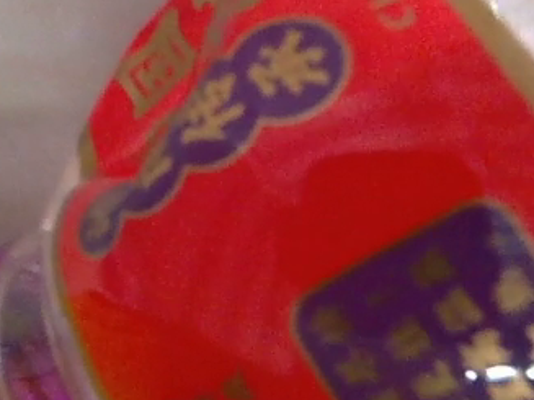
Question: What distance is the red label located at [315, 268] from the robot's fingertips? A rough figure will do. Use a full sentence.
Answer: The distance from the fingertips to the red label located at [315, 268] is 2 inches.

